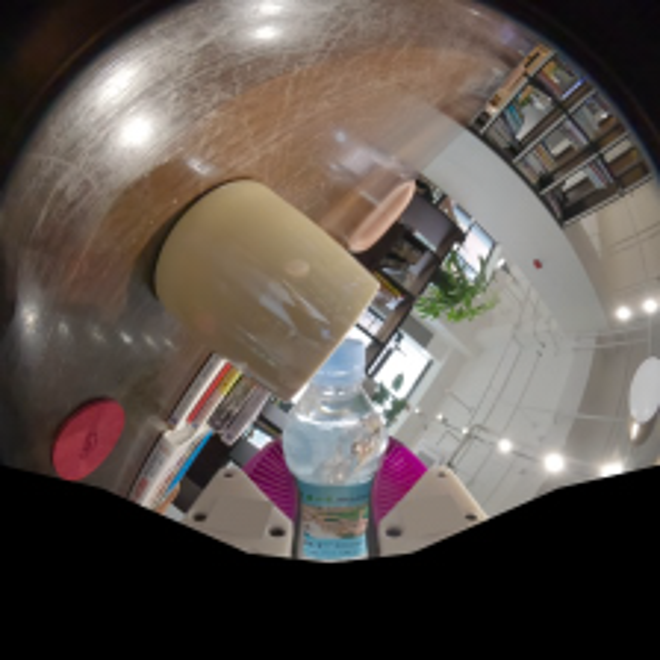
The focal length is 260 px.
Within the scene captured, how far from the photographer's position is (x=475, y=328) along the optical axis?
567.0 cm

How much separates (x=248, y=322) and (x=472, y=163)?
112.39 inches

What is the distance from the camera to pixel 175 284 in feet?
0.32

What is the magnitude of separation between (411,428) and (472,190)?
5.16m

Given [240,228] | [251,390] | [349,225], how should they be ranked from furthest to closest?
[349,225] > [251,390] > [240,228]

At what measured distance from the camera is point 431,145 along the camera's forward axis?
49.8 cm

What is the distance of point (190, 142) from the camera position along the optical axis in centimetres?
6.5

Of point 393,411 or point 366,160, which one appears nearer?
point 366,160

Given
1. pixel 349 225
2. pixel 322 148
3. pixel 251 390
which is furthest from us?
pixel 349 225

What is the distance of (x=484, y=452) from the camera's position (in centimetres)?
346.2

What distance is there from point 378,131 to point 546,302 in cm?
390.9

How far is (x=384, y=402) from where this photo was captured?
5.467 ft

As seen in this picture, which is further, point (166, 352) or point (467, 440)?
point (467, 440)

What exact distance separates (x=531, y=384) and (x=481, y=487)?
6.492ft

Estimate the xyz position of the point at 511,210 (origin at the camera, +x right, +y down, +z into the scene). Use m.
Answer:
(1.946, -1.279, 2.027)

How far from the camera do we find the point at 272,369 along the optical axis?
10.2 centimetres

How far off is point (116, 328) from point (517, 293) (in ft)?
22.47

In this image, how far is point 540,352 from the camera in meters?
3.54

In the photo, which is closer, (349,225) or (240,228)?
(240,228)

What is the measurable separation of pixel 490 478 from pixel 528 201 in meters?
3.86

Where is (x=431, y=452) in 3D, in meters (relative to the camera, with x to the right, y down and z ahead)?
(1.465, 1.786, 3.231)

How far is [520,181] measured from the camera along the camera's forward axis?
158.0 centimetres

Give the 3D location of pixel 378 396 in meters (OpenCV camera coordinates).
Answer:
(0.319, 0.447, 1.662)
